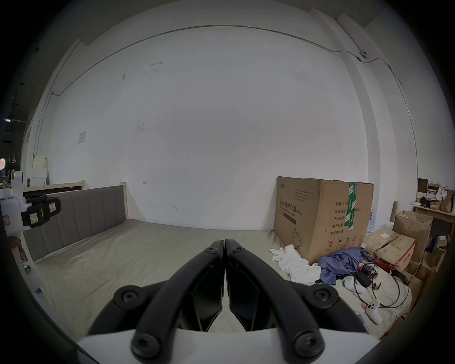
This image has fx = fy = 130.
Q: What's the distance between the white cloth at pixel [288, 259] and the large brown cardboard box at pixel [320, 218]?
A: approx. 28.8cm
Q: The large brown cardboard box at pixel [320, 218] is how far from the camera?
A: approx. 55.3cm
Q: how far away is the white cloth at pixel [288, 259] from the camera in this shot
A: approx. 62.2cm
